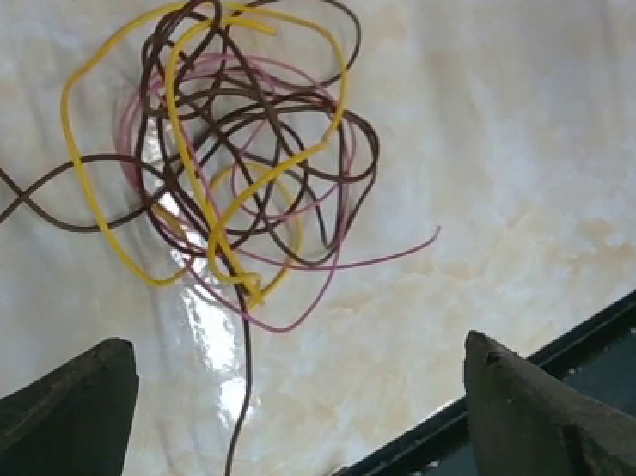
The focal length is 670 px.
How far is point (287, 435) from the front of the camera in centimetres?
25.6

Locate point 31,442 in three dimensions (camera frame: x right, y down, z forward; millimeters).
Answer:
(-40, 28, 90)

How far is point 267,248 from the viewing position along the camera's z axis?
0.249 m

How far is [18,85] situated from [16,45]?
0.038ft

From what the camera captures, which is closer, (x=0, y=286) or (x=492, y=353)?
(x=492, y=353)

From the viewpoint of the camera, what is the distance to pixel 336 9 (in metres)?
0.263

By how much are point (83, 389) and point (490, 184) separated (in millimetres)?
239

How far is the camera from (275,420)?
252 mm

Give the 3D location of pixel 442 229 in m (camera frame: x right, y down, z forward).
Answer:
(0.054, -0.004, 0.297)

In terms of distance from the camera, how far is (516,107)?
12.63 inches

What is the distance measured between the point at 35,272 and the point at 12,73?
6.0cm

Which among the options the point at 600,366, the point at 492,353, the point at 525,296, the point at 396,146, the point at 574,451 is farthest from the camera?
the point at 600,366

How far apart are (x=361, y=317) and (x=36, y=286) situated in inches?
5.01

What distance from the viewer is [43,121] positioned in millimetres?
204

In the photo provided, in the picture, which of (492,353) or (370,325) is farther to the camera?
(370,325)

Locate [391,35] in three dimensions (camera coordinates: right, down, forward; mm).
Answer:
(29, -82, 278)

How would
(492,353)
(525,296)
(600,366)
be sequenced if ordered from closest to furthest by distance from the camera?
(492,353), (525,296), (600,366)

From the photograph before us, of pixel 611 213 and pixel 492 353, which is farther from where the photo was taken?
pixel 611 213

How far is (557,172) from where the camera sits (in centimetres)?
33.8

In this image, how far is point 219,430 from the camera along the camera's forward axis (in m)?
0.239

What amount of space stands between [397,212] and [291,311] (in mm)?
64

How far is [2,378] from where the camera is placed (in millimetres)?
198

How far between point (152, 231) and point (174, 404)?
6.1cm
